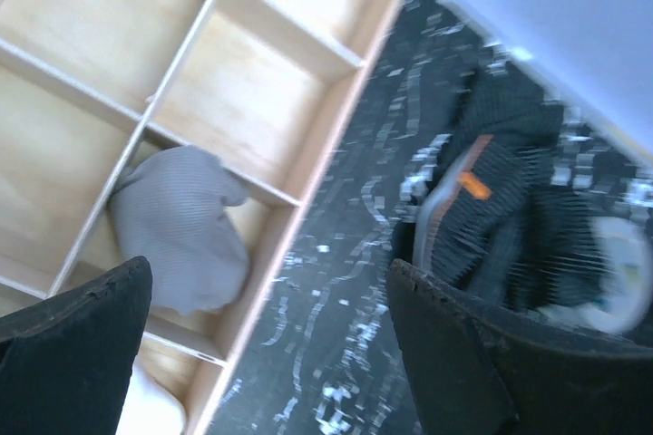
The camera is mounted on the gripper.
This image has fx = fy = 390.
Relative to the fingertips, is the wooden tray seen at <53, 88> or the cloth seen at <172, 197> nearer? Format: JSON -> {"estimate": "cloth"}
